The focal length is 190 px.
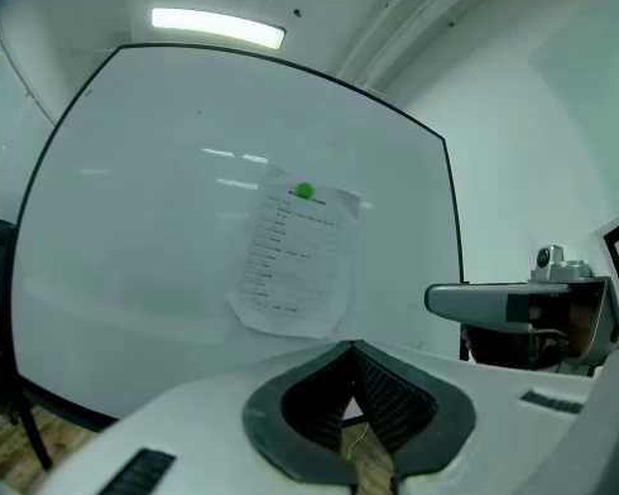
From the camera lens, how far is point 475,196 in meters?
0.84

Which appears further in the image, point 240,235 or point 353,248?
point 353,248

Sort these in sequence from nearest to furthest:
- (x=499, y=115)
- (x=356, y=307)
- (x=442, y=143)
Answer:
1. (x=356, y=307)
2. (x=442, y=143)
3. (x=499, y=115)

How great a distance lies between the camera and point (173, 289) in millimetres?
291

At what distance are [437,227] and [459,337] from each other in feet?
1.17

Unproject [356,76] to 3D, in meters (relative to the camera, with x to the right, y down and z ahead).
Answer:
(0.460, -2.018, 1.743)

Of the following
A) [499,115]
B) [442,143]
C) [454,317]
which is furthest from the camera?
[499,115]

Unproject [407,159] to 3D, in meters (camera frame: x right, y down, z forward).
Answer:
(0.286, -0.270, 0.494)

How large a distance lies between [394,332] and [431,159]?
57.0 centimetres

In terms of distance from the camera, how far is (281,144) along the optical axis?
1.272ft

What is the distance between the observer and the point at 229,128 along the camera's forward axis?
362mm

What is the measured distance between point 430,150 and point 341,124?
13.80 inches

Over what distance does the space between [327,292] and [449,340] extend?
41.3 centimetres

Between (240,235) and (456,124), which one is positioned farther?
(456,124)

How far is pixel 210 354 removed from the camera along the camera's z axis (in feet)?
0.94

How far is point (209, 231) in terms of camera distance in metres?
0.32

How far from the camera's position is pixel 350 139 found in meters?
0.44

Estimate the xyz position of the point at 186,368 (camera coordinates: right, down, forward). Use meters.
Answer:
(-0.213, 0.197, 0.271)

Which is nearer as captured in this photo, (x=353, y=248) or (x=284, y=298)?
(x=284, y=298)

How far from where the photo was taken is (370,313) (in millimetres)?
374

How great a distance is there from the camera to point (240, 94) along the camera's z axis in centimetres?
38.1

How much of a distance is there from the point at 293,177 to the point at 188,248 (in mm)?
235

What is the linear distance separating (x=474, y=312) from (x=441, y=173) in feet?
2.08
